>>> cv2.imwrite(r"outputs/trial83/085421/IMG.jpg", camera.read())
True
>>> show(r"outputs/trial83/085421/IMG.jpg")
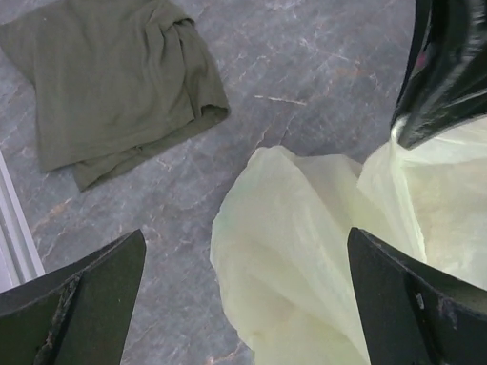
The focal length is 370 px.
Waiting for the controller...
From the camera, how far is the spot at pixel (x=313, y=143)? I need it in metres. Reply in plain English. 0.470 meters, roughly.
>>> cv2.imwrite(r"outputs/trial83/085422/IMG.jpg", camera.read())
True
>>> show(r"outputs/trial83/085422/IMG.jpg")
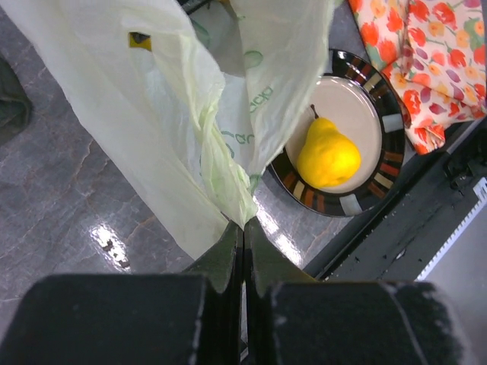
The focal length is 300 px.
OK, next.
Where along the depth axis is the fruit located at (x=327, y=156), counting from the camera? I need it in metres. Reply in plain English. Somewhere near 0.337 meters.
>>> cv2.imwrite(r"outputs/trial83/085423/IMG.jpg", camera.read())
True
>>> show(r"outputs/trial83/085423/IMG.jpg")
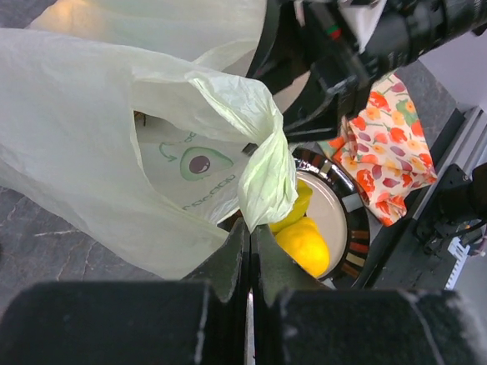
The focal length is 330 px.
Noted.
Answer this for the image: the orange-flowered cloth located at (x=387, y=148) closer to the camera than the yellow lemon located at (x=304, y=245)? no
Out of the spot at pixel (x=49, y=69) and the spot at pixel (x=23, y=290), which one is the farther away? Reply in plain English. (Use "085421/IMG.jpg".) It's the spot at pixel (x=49, y=69).
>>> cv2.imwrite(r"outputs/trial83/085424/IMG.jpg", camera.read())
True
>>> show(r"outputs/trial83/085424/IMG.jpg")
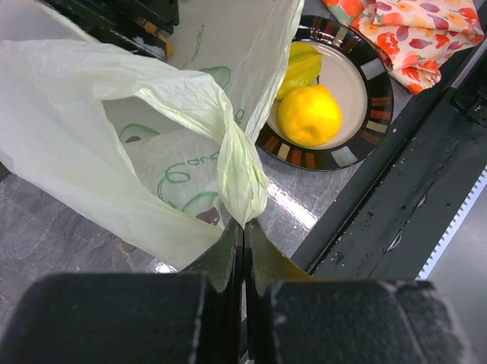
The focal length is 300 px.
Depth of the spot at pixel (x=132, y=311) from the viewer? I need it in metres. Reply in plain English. It's 0.031 meters away.
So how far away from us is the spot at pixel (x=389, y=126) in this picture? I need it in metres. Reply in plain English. Roughly 0.398 meters.
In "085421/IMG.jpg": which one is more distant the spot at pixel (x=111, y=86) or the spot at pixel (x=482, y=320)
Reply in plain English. I'd go with the spot at pixel (x=111, y=86).
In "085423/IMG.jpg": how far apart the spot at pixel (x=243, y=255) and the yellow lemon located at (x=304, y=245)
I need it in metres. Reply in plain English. ~0.300 meters
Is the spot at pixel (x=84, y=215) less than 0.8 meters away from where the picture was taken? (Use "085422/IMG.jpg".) yes
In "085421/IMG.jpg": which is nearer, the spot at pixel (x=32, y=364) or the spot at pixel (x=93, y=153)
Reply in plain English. the spot at pixel (x=32, y=364)
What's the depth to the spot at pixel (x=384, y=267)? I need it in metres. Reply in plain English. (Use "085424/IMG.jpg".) 0.390 meters, roughly.
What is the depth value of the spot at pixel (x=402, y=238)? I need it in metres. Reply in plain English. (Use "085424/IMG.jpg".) Somewhere near 0.400 meters.
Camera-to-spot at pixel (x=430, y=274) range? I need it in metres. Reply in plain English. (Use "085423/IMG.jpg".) Around 0.527 meters.
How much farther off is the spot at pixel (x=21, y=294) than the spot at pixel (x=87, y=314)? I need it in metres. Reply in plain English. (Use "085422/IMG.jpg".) Depth difference is 0.260 meters.
